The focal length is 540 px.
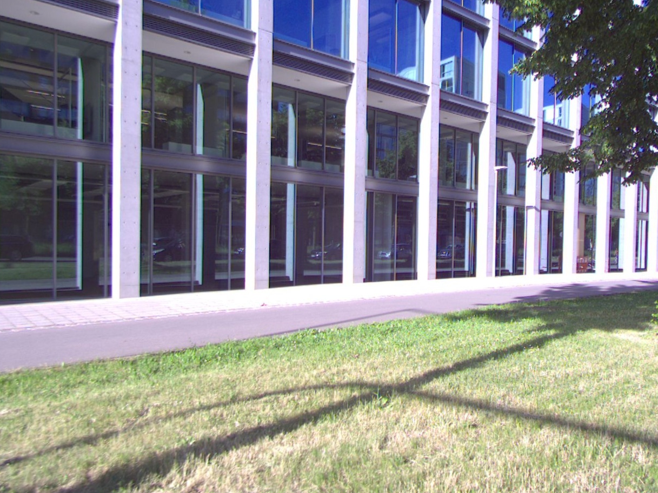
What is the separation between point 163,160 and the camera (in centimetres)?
1586

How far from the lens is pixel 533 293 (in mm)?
15657

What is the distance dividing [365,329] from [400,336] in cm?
127

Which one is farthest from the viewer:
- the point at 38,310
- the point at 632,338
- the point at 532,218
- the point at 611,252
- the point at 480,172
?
the point at 611,252

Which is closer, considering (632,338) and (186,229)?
(632,338)

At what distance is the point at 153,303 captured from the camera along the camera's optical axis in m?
12.3

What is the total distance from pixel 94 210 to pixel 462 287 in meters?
11.4

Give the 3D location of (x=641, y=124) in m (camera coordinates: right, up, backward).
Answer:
(5.97, 2.24, -9.96)

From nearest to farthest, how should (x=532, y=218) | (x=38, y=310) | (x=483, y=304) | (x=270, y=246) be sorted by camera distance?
(x=38, y=310)
(x=483, y=304)
(x=270, y=246)
(x=532, y=218)

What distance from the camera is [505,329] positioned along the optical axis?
872 centimetres

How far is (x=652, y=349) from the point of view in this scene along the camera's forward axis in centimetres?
697

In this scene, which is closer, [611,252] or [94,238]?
[94,238]

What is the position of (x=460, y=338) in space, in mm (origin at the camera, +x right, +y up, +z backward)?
(1955, -1319, -7853)

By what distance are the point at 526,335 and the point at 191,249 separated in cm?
1452

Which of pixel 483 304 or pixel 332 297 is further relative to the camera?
pixel 332 297

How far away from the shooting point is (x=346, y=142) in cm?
1820

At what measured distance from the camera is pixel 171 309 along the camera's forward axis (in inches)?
457

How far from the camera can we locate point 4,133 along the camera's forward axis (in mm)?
13477

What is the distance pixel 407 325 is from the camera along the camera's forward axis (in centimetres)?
956

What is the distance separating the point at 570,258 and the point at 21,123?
24.5m

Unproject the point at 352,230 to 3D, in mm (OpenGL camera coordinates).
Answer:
(790, 521, -18027)

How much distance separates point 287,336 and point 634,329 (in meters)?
6.02

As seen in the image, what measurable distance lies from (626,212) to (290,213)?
25.5 metres
